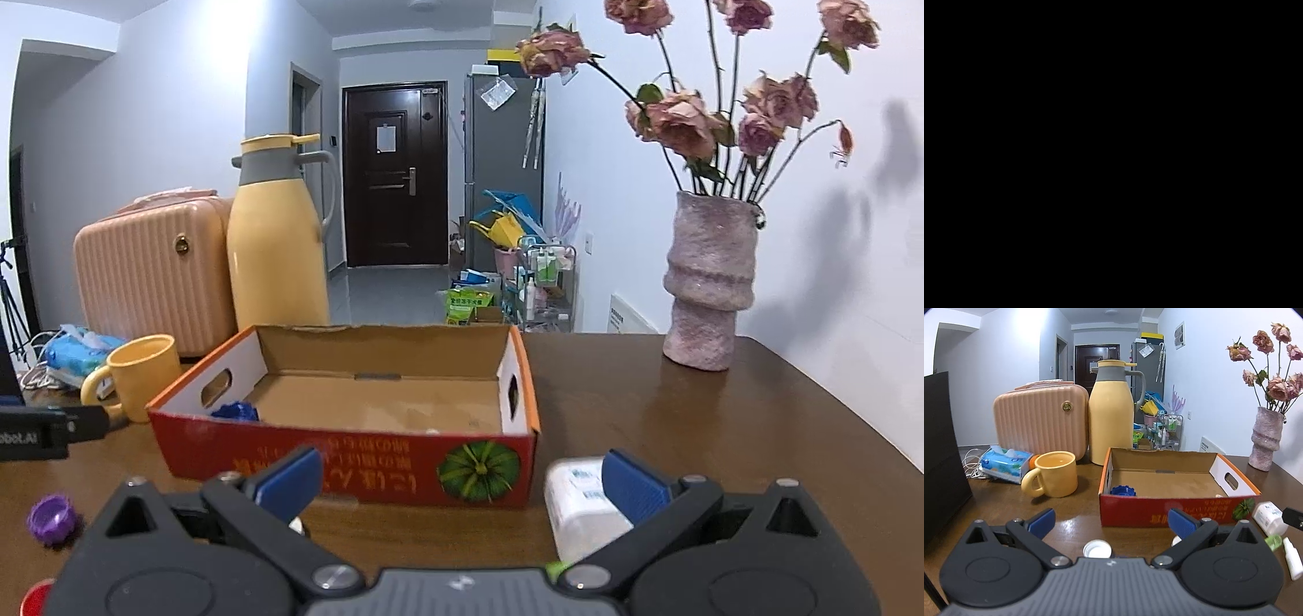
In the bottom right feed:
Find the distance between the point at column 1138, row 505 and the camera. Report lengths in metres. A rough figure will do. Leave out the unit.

0.28

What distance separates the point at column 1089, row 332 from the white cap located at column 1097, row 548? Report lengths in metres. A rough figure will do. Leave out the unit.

5.07

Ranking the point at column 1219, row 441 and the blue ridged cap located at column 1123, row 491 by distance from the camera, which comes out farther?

point at column 1219, row 441

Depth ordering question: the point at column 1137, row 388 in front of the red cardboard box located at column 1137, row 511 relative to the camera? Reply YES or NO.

NO

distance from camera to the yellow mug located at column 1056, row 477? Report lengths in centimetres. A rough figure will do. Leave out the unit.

37

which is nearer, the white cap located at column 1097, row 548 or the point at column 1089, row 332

white cap located at column 1097, row 548

